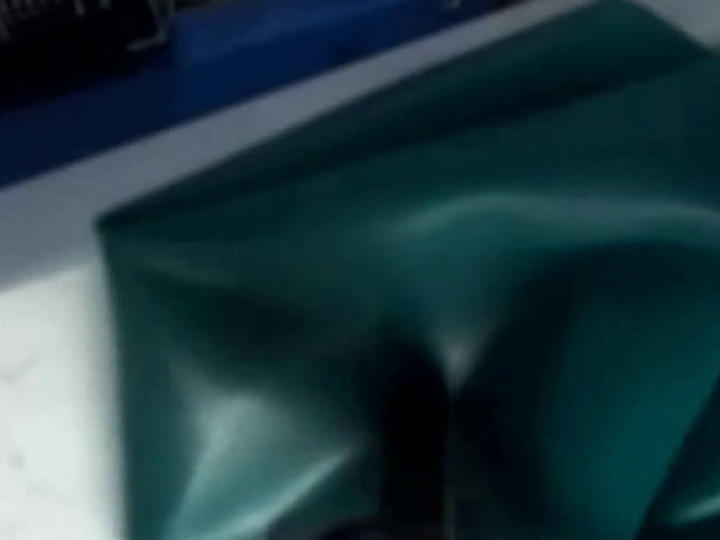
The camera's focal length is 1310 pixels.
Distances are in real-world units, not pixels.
Euclidean distance the point at (252,252) to the point at (567,173) = 1.4 inches
the point at (359,291) depth (from camera) = 5.7 inches
estimated depth of the point at (494,339) = 5.7 inches
farther target (the point at (31,442), the point at (567,173)) = The point at (31,442)
viewer distance to the point at (312,368) = 5.9 inches
